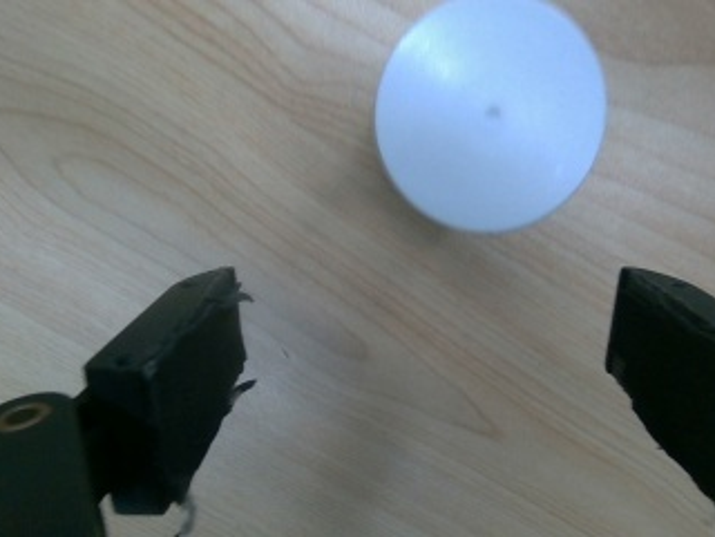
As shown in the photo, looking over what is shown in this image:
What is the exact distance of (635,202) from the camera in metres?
0.14

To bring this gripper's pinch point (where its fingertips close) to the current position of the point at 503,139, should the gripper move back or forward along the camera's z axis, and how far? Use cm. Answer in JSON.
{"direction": "back", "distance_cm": 3.0}

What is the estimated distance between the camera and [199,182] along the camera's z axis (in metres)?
0.14

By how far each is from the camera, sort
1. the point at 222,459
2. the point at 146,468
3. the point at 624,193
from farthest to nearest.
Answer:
the point at 222,459
the point at 624,193
the point at 146,468

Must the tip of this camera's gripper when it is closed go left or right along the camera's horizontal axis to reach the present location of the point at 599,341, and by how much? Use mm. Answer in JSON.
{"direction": "right", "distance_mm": 58}

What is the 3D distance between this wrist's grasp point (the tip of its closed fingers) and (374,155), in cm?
4.6

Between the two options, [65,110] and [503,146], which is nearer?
[503,146]

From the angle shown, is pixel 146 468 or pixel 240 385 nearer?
pixel 146 468

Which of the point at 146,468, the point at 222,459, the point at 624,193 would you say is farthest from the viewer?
the point at 222,459

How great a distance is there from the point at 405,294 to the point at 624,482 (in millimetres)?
96

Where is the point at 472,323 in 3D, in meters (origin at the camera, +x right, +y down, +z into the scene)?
(0.035, 0.016, 0.143)

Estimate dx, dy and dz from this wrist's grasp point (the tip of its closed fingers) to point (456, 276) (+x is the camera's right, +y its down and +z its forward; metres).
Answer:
(0.014, -0.004, 0.029)

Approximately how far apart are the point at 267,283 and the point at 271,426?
46mm

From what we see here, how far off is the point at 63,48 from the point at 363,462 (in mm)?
146

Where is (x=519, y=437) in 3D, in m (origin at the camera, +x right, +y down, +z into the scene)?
(0.051, 0.053, 0.150)

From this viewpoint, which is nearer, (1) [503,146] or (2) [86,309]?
(1) [503,146]

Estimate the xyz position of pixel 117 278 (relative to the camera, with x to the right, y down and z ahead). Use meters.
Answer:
(-0.070, 0.003, 0.145)

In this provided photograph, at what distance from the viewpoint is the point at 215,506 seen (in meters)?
0.16

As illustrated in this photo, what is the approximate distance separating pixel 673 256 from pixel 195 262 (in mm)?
140

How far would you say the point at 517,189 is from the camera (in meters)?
0.08

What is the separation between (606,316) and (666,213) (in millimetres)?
34

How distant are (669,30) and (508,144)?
8.4cm

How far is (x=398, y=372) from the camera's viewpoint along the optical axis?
0.15 meters

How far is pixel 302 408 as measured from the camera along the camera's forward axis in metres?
0.15

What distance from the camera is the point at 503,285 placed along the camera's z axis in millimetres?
141

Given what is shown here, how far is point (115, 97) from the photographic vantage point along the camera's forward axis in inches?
5.32

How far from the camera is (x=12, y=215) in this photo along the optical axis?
14.3 centimetres
